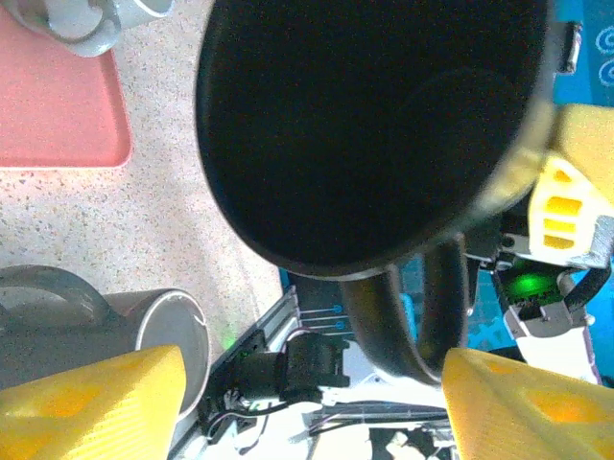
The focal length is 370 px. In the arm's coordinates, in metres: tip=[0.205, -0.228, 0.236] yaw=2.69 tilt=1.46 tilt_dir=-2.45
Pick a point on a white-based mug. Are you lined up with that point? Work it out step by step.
White-based mug: at (50, 18)
Spot straight below the gripper: (312, 366)
Offset right in the image: about -0.032 m
Offset up in the image: about 0.237 m
Image right, in the arm's axes = (cos(yaw), sin(yaw)) = (cos(2.69), sin(2.69)) = (-0.900, 0.436)
Image up, in the arm's axes = (-sin(yaw), cos(yaw)) = (-0.436, -0.900)
Move = offset right * image right + offset up * image up = -0.032 * (-0.900, 0.436) + 0.237 * (-0.436, -0.900) = (-0.075, -0.227) m
Target = tip + move = (0.205, -0.228) + (-0.075, -0.227) = (0.130, -0.455) m
Distance to move = sqrt((-0.075)^2 + (-0.227)^2) = 0.239 m
Lined up (within 0.02 m)? 0.239 >= 0.02, so no
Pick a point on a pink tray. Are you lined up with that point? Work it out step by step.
Pink tray: at (62, 110)
Spot straight below the gripper: (312, 366)
Offset right in the image: about 0.024 m (measured in the arm's xy plane; from this camera angle, the point appears left of the landing spot)
Offset up in the image: about 0.224 m
Image right, in the arm's axes = (cos(yaw), sin(yaw)) = (cos(2.69), sin(2.69)) = (-0.900, 0.436)
Image up, in the arm's axes = (-sin(yaw), cos(yaw)) = (-0.436, -0.900)
Move = offset right * image right + offset up * image up = 0.024 * (-0.900, 0.436) + 0.224 * (-0.436, -0.900) = (-0.119, -0.191) m
Target = tip + move = (0.205, -0.228) + (-0.119, -0.191) = (0.086, -0.419) m
Distance to move = sqrt((-0.119)^2 + (-0.191)^2) = 0.225 m
Lined up (within 0.02 m)? 0.225 >= 0.02, so no
